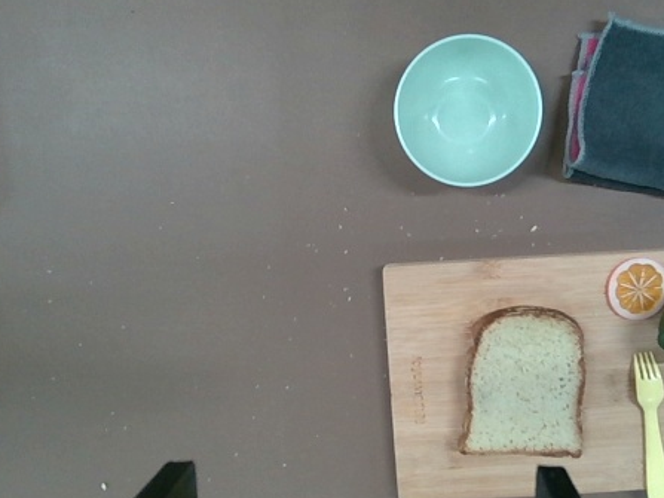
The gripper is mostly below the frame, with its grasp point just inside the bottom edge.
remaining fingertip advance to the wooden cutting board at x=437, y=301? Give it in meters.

The approach-axis offset between the TCP and the wooden cutting board at x=437, y=301 is 0.368 meters.

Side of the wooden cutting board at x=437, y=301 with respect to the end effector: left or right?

To center on the wooden cutting board at x=437, y=301, the arm must translate right.

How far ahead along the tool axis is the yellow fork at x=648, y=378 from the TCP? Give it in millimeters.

The axial distance from the jaws to the yellow fork at x=648, y=378 is 359 millimeters.

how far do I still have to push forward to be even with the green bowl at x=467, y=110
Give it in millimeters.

Along the tool axis, the green bowl at x=467, y=110 sits beyond the tool tip by 355 millimeters.

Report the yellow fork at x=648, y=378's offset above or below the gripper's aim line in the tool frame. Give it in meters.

The up/down move of the end effector in its own frame that lines it up with the yellow fork at x=648, y=378 is 0.083 meters down.

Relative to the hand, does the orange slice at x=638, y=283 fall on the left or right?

With the gripper as reference, the orange slice at x=638, y=283 sits to the right.

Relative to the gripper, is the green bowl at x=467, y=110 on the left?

No

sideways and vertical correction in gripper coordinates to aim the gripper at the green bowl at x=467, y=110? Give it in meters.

In gripper coordinates, pointing the fingers straight at the green bowl at x=467, y=110 calls for a shift of 0.064 meters right and 0.158 meters up.

